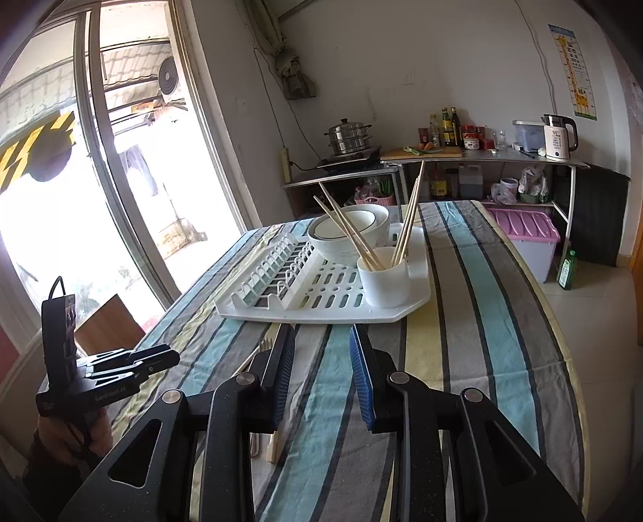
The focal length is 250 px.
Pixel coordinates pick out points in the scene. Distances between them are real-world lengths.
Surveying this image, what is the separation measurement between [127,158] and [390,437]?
3039 millimetres

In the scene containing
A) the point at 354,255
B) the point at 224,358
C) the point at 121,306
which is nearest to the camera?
the point at 224,358

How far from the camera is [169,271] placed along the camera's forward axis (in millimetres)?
1019

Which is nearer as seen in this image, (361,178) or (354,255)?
(354,255)

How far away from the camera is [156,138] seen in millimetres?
2370

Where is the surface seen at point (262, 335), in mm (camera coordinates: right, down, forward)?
(-88, 102, 365)

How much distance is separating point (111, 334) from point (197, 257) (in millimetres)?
2406

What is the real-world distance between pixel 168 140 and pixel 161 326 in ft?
9.922

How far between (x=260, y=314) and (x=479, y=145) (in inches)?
59.78

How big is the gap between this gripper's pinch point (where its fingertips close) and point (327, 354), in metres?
0.187

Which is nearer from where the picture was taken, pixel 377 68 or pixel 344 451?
pixel 344 451

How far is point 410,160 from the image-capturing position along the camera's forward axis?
1.107 meters

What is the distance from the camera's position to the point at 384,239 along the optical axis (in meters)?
0.418

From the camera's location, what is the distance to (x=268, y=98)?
1.308m

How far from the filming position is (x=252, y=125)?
124.2cm

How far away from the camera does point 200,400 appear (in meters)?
0.070

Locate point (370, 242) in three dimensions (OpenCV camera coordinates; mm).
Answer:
(82, -43, 394)

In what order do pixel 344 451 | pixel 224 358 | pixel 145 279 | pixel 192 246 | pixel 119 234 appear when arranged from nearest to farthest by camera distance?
1. pixel 344 451
2. pixel 224 358
3. pixel 119 234
4. pixel 145 279
5. pixel 192 246

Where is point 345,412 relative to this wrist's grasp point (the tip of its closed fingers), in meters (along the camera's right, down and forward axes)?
(0.025, 0.113, 0.097)

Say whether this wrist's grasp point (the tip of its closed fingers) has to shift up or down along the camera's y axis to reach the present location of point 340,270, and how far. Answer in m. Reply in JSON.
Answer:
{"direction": "up", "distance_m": 0.035}

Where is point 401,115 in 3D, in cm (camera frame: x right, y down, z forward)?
(53.9, -101.6, 134.4)

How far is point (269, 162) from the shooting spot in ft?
4.574

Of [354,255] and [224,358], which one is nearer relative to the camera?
[224,358]

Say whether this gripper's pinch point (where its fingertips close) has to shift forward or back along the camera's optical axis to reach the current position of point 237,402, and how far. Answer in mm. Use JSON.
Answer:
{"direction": "back", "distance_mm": 63}

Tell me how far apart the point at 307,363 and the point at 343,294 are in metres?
0.133

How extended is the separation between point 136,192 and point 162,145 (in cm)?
85.4

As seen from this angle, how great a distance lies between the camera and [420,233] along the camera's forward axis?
1.534 feet
